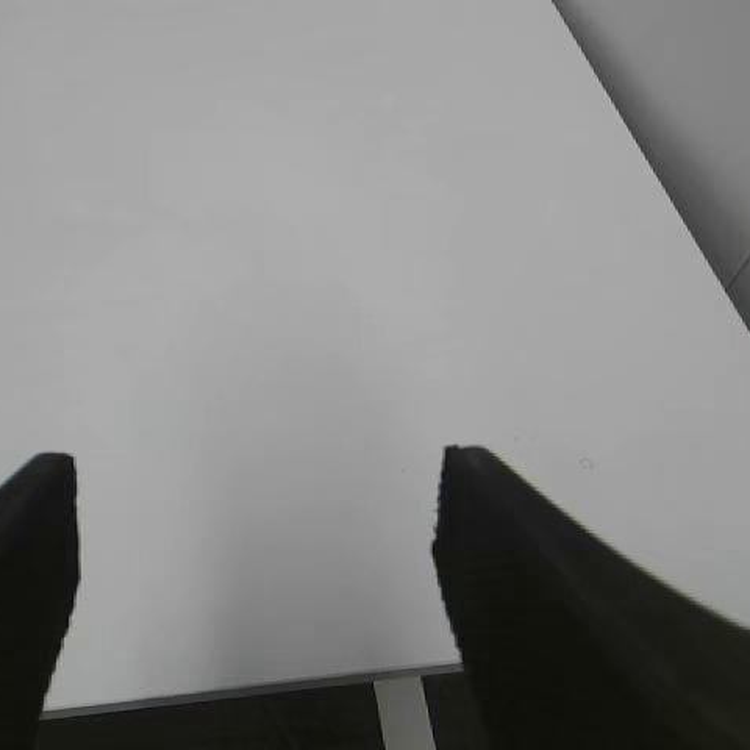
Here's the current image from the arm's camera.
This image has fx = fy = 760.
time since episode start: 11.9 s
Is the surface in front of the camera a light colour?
Yes, it's a light grey or white.
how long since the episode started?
11.9 s
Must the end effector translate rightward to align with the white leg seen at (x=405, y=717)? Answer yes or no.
Yes
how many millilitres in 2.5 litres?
2500 ml
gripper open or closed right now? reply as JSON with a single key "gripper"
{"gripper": "open"}
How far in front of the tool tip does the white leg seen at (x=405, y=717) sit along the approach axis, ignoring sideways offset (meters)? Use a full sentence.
Depth-wise, along the approach, the white leg seen at (x=405, y=717) lies in front of the fingers by 0.125 meters.
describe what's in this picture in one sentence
Two dark gripper fingers reach in from the bottom of the view over a plain, light grey tabletop with nothing sitting on it.
